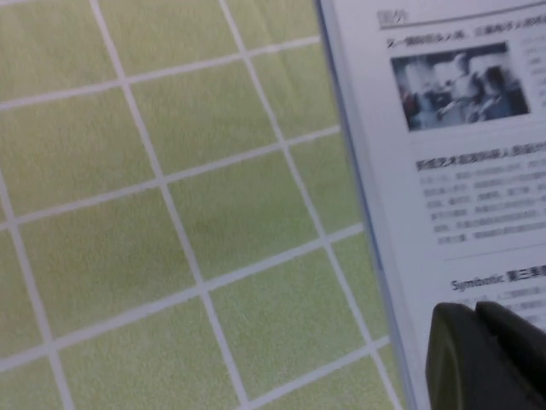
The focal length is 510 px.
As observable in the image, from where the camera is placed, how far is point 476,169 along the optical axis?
24.2cm

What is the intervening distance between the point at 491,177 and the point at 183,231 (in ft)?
0.477

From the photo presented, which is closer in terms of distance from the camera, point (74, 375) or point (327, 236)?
point (74, 375)

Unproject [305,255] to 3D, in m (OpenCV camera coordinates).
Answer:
(0.014, 0.018, 0.210)

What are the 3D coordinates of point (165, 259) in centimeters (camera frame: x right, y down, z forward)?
(-4.0, 1.8, 19.7)

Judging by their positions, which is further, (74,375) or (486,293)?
(486,293)

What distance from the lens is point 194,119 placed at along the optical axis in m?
0.219

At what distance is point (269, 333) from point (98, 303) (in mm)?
64

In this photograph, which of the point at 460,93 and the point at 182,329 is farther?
the point at 460,93

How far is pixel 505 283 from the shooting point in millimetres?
226

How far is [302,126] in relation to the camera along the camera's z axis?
22.9 centimetres

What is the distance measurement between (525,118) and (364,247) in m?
0.114

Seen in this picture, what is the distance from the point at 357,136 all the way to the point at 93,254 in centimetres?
12.4

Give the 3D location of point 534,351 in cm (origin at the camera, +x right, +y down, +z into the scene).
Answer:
(4.5, 2.4, 8.8)

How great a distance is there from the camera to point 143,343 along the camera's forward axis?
7.32 inches

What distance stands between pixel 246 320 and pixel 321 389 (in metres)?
0.038

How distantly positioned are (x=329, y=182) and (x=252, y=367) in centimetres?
8.4

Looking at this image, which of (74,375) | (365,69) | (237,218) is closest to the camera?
(74,375)

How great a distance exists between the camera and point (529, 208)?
24.1 centimetres

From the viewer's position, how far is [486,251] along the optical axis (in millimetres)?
229

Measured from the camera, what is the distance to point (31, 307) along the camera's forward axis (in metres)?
0.182

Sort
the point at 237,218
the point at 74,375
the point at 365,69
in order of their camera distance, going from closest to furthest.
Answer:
the point at 74,375
the point at 237,218
the point at 365,69

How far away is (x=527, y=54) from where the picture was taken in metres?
0.273
